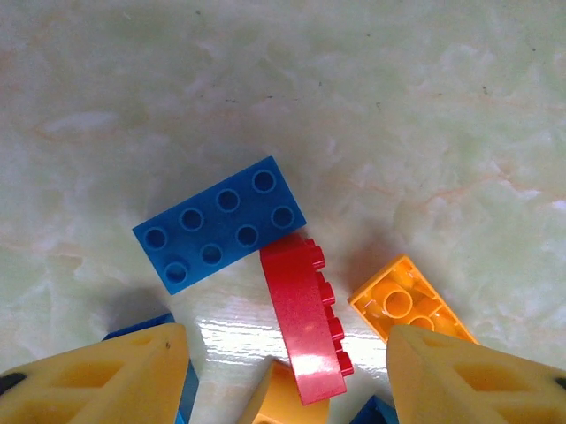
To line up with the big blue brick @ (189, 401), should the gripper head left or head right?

Left

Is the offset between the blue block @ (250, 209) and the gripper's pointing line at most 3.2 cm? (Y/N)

Y

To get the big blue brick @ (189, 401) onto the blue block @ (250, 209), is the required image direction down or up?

Up

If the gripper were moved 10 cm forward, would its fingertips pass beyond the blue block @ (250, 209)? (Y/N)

Y

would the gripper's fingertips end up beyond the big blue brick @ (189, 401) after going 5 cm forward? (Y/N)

Y

